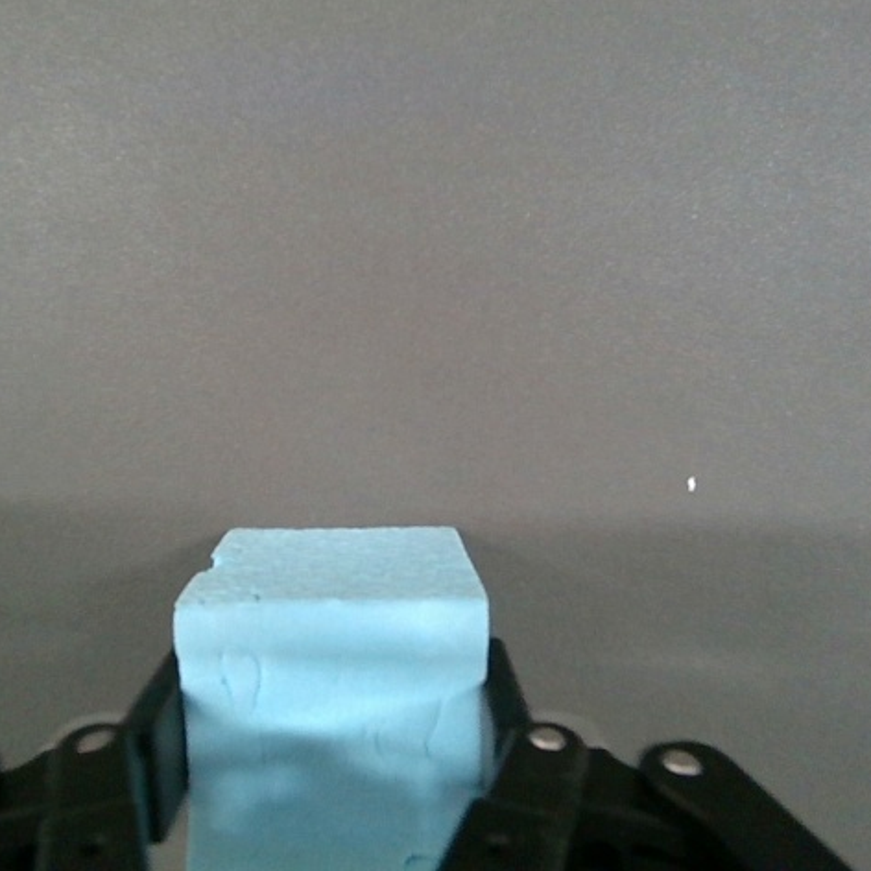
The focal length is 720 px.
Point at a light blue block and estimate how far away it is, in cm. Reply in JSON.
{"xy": [333, 644], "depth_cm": 13.0}
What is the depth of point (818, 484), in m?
0.19
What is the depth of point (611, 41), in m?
0.18
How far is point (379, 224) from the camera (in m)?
0.18
